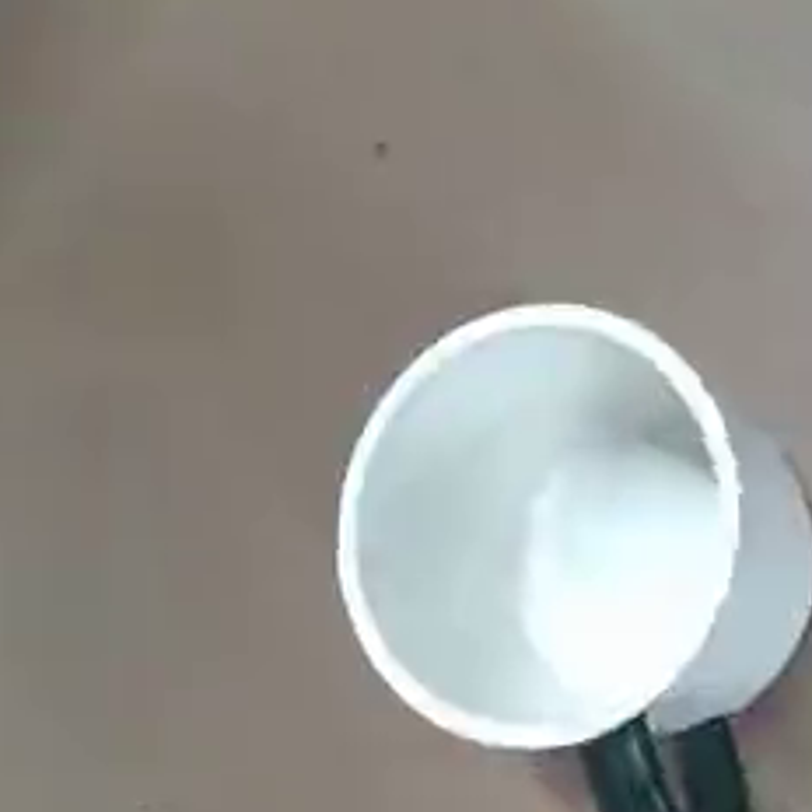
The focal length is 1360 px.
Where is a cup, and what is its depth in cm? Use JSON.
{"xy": [575, 544], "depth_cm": 37.5}
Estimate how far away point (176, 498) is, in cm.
44.1
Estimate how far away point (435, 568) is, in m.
0.332
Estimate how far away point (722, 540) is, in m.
0.271
